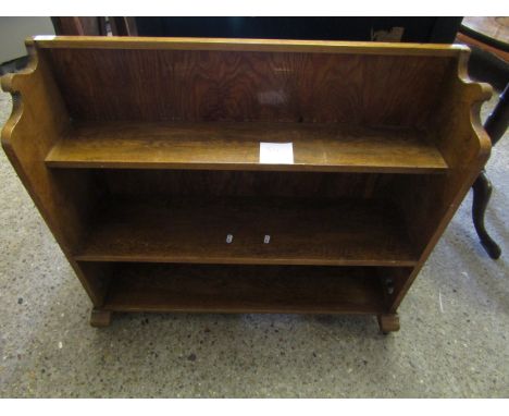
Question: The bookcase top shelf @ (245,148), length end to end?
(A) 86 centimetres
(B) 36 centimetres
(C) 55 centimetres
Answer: A

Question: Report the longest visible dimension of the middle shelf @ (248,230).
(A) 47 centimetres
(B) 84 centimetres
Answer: B

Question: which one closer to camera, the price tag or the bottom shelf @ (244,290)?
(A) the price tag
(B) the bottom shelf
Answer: A

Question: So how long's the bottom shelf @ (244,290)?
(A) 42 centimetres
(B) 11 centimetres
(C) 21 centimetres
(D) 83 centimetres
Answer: D

